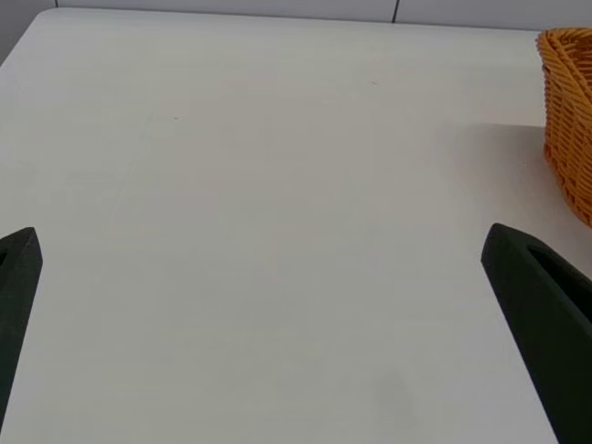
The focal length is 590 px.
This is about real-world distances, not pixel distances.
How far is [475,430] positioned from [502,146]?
304mm

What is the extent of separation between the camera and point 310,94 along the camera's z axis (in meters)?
0.586

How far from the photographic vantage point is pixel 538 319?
0.107m

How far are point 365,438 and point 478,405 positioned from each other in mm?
71

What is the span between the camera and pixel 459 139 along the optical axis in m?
0.554

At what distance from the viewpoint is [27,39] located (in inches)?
23.87

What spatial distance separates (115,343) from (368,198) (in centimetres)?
22.9

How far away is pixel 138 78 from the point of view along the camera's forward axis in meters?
0.570

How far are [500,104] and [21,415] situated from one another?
51.7 centimetres

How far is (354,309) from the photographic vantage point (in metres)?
0.379

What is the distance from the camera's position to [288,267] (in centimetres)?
39.9

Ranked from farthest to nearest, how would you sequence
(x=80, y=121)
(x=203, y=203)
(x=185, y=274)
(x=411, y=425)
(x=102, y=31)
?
(x=102, y=31)
(x=80, y=121)
(x=203, y=203)
(x=185, y=274)
(x=411, y=425)

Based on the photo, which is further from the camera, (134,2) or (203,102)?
(134,2)

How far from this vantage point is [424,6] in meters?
0.732

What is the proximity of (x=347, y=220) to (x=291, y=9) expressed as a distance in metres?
0.365

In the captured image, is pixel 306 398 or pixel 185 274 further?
pixel 185 274

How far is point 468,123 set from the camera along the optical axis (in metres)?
0.577

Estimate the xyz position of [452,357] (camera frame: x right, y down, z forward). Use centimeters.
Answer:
(9.2, 8.2, 36.0)

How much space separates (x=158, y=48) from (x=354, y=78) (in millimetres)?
206

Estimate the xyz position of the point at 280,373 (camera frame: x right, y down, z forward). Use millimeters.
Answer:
(-10, 87, 333)

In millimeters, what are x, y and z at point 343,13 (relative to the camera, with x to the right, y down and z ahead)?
(52, -243, 724)

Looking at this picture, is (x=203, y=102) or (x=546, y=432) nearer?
(x=546, y=432)

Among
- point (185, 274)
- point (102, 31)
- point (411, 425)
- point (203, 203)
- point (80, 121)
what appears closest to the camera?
point (411, 425)
